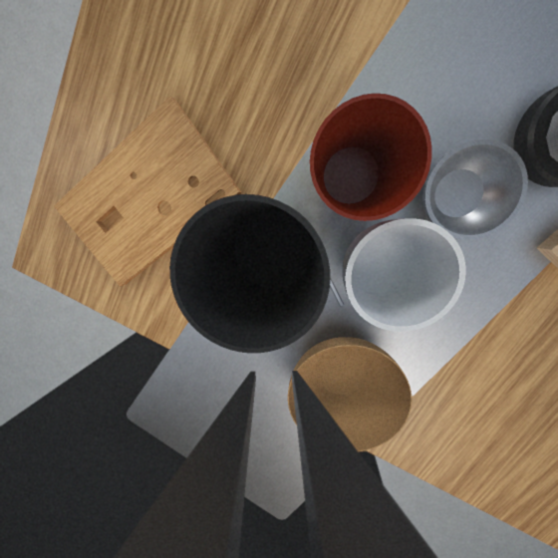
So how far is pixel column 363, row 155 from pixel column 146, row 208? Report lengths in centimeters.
23
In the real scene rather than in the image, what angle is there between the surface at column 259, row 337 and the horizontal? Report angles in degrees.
90
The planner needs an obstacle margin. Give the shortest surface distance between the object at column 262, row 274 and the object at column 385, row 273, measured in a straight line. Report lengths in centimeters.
2
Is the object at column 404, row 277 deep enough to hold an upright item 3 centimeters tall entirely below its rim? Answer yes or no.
yes
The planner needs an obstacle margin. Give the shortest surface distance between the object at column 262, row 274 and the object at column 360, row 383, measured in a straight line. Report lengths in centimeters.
6
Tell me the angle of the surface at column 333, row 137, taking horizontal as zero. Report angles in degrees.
81
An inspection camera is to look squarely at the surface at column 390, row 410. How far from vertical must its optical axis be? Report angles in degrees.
70
